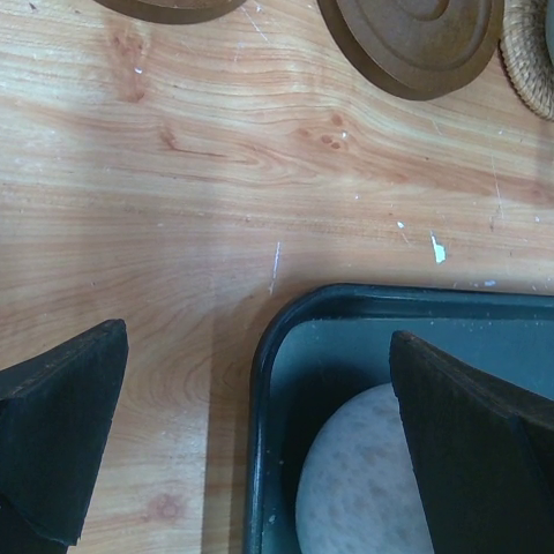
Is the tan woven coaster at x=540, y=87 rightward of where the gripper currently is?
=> Yes
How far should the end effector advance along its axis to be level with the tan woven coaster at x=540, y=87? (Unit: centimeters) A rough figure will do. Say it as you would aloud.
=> Seventeen centimetres
